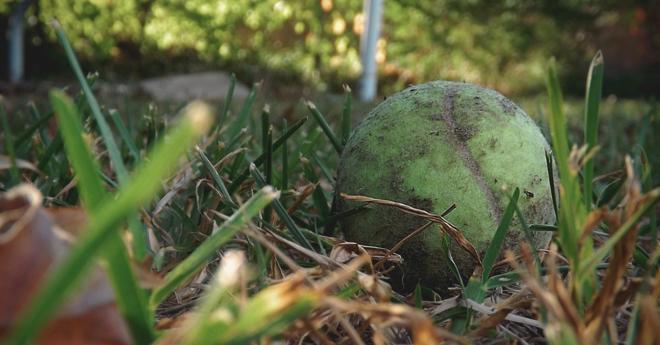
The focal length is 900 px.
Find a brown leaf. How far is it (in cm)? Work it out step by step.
Pixel: (429, 217)
Edges: (342, 193), (478, 255)
Apparent size = √((478 − 342)² + (255 − 193)²) = 149 px
True size ≈ 4.4 cm
Distance from the camera = focal length × true size ÷ apparent size = 900 × 4.4 ÷ 149 = 26.6 cm
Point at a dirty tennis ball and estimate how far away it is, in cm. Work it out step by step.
Pixel: (443, 174)
Edges: (336, 207), (548, 146)
Apparent size = √((548 − 336)² + (207 − 146)²) = 221 px
True size ≈ 7.0 cm
Distance from the camera = focal length × true size ÷ apparent size = 900 × 7.0 ÷ 221 = 28.5 cm
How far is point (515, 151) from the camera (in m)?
0.283
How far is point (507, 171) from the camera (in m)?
0.280
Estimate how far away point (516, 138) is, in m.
0.287
